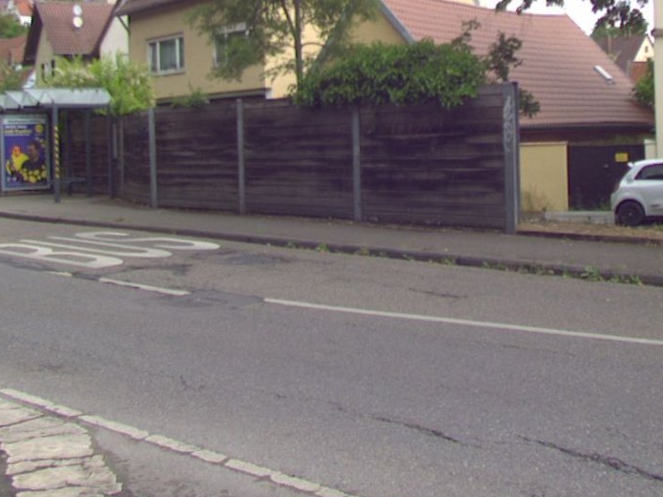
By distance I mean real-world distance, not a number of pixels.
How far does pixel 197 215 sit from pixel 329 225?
413cm

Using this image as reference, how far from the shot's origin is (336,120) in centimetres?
1563

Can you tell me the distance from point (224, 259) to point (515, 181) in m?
4.13

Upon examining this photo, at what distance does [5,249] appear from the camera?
15.3 meters

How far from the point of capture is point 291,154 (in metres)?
16.5

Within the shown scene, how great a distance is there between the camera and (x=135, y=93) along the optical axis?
24.7 m

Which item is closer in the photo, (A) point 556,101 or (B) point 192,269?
(B) point 192,269

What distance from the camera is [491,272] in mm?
10864

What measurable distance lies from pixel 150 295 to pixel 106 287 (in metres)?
0.86

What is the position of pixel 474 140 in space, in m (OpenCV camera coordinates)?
(2.07, -1.51, 13.61)

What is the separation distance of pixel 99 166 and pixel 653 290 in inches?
714

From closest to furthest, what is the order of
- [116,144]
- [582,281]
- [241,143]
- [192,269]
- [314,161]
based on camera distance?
[582,281] < [192,269] < [314,161] < [241,143] < [116,144]

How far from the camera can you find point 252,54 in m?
16.5

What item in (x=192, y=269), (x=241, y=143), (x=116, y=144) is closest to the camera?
(x=192, y=269)

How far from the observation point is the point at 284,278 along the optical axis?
11.1 m

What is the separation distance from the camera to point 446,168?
14026mm

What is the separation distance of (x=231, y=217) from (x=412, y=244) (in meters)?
5.95

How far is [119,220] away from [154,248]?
126 inches

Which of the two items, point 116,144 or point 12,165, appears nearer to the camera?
point 116,144

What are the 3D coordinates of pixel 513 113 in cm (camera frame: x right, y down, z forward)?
(254, -183, 1309)

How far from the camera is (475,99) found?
1351 centimetres

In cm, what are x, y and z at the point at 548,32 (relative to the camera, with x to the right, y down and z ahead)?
(841, -813, 3615)

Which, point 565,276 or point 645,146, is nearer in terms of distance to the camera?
point 565,276
